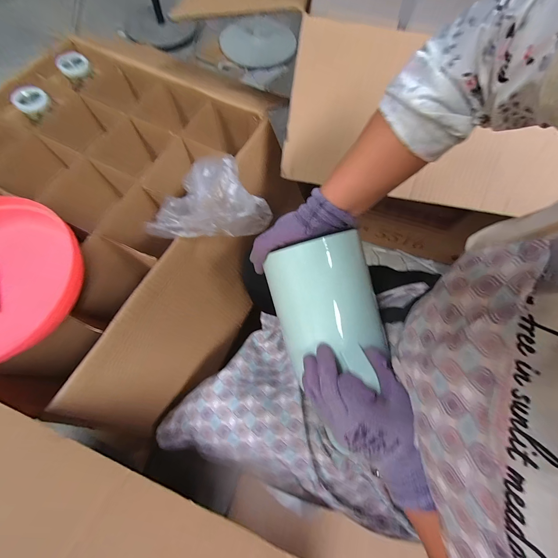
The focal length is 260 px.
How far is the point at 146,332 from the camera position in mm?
388

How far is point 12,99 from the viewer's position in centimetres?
48.6

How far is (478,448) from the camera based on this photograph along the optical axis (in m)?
0.166

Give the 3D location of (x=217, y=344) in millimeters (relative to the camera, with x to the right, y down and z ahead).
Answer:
(-122, 129, 516)

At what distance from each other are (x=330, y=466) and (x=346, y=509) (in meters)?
0.056

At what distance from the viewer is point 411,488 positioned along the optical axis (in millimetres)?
238

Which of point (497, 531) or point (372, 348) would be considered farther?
point (372, 348)

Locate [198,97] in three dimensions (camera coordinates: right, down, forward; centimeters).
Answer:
(-16.5, -37.5, 53.9)

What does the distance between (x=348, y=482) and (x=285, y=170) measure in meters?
0.492

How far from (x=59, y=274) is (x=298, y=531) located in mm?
567

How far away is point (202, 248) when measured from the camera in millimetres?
442

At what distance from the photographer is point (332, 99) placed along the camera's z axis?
1.323 feet

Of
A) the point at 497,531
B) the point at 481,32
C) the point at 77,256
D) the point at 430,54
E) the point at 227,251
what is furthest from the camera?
the point at 227,251

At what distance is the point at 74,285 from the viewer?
364 mm

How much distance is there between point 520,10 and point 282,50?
1226 mm

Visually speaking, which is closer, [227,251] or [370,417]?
[370,417]

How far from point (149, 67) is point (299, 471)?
78.9 cm

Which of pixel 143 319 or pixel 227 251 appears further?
pixel 227 251

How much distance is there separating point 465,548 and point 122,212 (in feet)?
1.828

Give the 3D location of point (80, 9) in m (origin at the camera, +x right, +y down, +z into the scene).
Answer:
(-0.956, -1.297, 1.259)

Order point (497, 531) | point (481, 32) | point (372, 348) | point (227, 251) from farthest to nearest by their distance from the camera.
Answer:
point (227, 251)
point (372, 348)
point (481, 32)
point (497, 531)

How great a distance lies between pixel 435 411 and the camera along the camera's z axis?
0.201 meters

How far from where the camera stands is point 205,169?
1.558 feet
